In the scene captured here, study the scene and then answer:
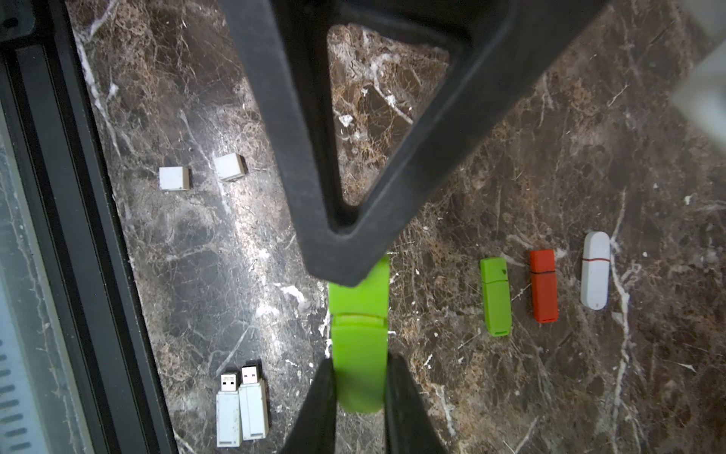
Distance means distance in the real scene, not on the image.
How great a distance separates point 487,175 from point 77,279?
33.6 cm

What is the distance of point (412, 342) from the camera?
0.693 feet

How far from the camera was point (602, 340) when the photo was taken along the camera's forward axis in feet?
0.717

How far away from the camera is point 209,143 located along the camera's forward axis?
0.660 feet

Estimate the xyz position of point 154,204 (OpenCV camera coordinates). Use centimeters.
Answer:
(-16.5, -1.6, 20.1)

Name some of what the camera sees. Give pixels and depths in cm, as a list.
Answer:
- table (511, 137): 21.0 cm
- red drive (543, 284): 20.6 cm
- green usb drive (360, 354): 8.3 cm
- capped green drive (496, 296): 20.4 cm
- white drive (594, 269): 20.8 cm

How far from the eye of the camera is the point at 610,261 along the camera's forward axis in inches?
8.53

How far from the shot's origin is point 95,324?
0.657ft

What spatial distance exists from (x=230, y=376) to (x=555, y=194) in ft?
0.982

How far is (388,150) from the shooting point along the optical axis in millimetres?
206

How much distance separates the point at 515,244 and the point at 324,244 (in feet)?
0.663

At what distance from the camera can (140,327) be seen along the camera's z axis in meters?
0.202

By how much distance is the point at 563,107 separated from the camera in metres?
0.211

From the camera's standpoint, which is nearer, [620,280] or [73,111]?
[73,111]

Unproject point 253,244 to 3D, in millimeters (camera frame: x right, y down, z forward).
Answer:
(-88, 14, 205)

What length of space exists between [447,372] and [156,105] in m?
0.309
